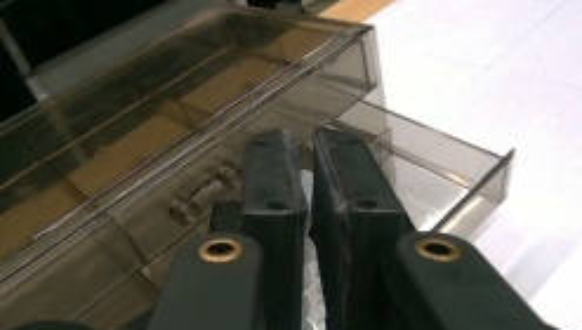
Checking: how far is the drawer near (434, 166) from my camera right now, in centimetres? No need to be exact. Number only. 26
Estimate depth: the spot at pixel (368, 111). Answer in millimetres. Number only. 277
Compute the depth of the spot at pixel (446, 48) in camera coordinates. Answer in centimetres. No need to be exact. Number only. 44
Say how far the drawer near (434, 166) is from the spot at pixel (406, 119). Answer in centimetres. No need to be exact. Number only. 3
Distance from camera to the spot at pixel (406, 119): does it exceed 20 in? No
